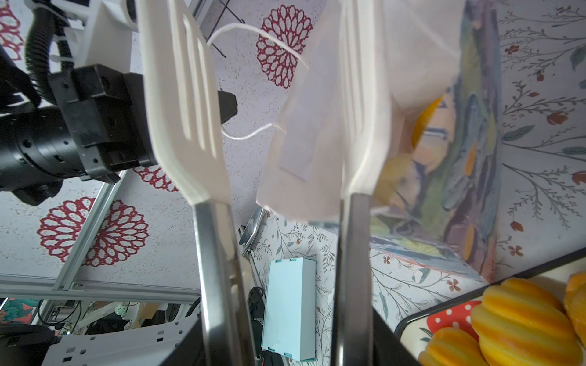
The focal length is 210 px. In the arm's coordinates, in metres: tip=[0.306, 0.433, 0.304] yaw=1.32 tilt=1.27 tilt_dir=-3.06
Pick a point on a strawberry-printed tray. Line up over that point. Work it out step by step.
Strawberry-printed tray: at (438, 314)
Spot straight below the gripper: (451, 324)
Error right in the image ≈ -0.009 m
Error up in the image ≈ 0.009 m
Image right, in the arm's axes = (cos(yaw), sin(yaw)) = (cos(1.32), sin(1.32)) = (0.248, 0.969)
Image up, in the arm's axes = (-sin(yaw), cos(yaw)) = (-0.969, 0.248)
Move = error right × image right + error up × image up = -0.009 × (0.248, 0.969) + 0.009 × (-0.969, 0.248) = (-0.011, -0.006) m
Goal = tip + move = (0.306, 0.433) + (-0.011, -0.006) = (0.295, 0.427) m
Distance to move = √((-0.011)² + (-0.006)²) = 0.013 m
Already lined up (within 0.02 m)? 0.013 < 0.02, so yes
